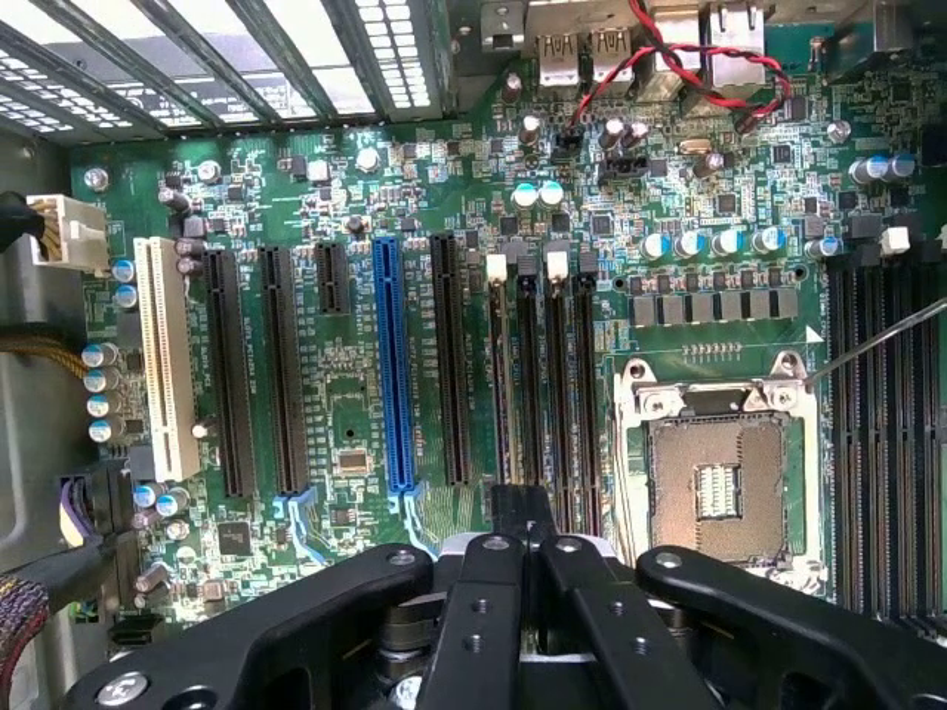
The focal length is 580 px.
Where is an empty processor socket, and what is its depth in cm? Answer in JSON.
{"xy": [721, 466], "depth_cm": 21.5}
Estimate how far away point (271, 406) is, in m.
0.21
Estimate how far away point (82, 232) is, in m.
0.19
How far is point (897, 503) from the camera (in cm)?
21.3
